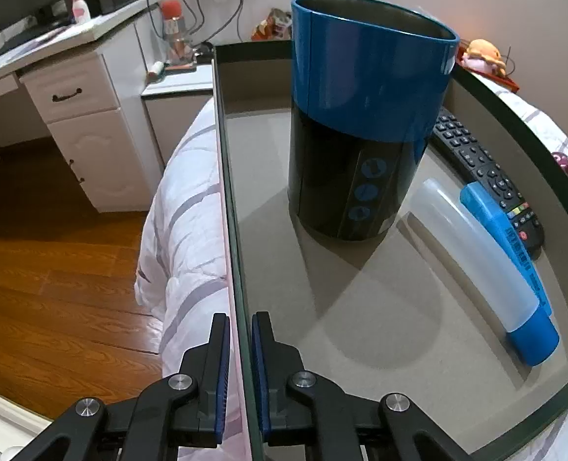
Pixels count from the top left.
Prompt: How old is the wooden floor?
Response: Can't tell from the photo.

Prompt: Which has the lower depth value, the black remote at column 485, row 172 or point column 171, row 407?
Response: Point column 171, row 407

Prompt: Estimate the distance between the camera and point column 338, row 147.
Response: Around 11.1 cm

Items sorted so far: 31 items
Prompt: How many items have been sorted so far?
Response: So far, 31 items have been sorted.

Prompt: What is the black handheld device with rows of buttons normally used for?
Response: It is normally used to control a device such as a TV from a distance.

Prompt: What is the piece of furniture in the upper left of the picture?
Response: A white desk with drawers.

